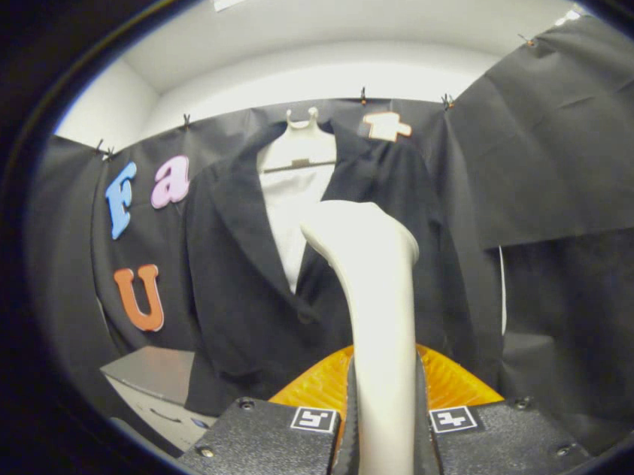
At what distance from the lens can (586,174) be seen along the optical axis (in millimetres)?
259

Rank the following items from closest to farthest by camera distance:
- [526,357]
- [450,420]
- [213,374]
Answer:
[450,420] → [213,374] → [526,357]

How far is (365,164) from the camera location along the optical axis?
0.324m

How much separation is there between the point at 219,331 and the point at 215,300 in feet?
0.171

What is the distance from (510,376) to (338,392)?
1.024 metres

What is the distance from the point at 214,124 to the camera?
858 mm

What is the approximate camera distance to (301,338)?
284 millimetres

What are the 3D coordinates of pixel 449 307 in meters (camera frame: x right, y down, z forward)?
(0.177, 0.113, 0.284)

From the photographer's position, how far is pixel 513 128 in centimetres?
47.7

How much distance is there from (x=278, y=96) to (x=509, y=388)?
1.729 metres

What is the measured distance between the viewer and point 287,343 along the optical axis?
0.286 m

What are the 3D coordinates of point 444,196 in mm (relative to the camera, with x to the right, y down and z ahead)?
(476, -188, 821)

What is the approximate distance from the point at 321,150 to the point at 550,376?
3.354 ft

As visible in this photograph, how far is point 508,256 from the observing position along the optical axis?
67.5cm

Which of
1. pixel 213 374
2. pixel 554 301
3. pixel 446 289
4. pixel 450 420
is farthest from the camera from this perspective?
pixel 554 301

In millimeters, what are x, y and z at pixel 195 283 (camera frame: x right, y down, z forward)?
(-196, 75, 336)

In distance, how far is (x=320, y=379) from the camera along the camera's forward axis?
97mm

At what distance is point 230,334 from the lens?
0.993ft

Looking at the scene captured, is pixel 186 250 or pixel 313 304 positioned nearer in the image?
pixel 313 304

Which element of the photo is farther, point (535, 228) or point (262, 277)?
point (535, 228)

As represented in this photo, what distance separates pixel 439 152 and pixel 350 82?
568mm

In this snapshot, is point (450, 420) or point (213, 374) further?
point (213, 374)

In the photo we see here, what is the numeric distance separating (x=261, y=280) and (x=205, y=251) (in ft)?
0.361
